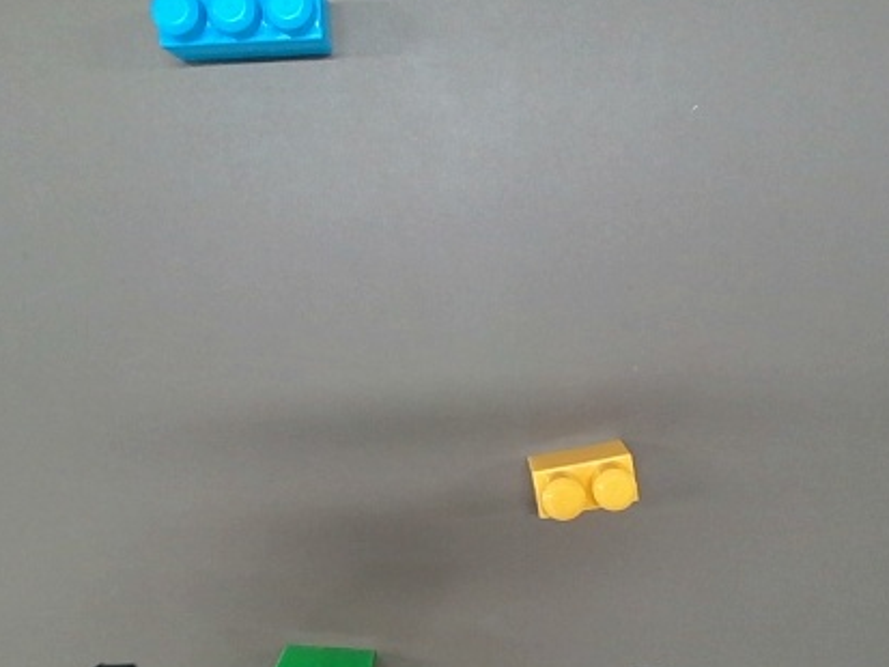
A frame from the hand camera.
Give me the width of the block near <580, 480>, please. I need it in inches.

1.5 inches

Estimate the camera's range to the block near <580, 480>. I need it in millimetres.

The block near <580, 480> sits about 510 millimetres away.

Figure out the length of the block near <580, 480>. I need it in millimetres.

It's 59 millimetres long.

